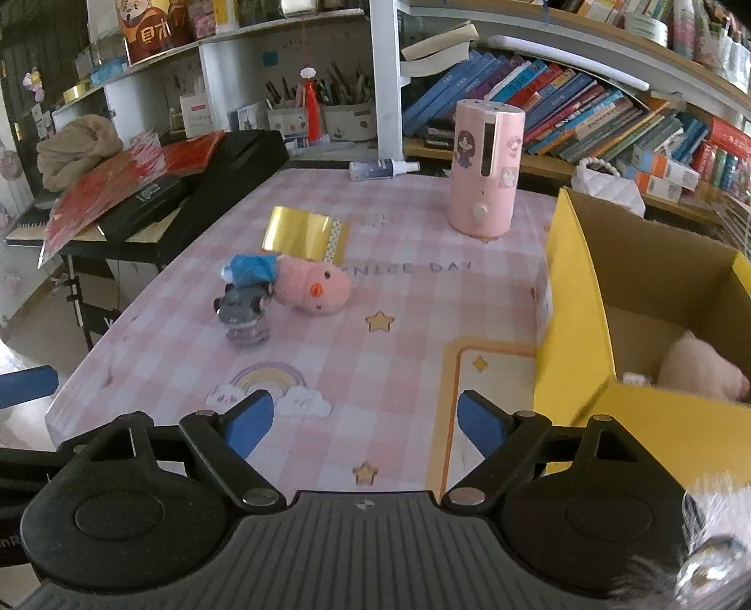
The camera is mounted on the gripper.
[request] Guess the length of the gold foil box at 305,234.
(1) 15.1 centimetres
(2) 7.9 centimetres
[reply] 2
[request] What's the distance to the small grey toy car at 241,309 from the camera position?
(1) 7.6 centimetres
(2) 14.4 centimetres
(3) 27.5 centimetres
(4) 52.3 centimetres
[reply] 3
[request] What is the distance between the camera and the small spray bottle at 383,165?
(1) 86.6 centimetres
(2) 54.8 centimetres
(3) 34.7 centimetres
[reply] 2
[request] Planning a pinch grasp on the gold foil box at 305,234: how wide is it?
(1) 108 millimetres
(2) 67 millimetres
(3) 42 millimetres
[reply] 3
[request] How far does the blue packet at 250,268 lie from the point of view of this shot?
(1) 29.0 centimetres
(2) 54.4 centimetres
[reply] 1
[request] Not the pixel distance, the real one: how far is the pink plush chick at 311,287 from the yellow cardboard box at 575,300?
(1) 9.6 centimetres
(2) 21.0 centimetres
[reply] 2
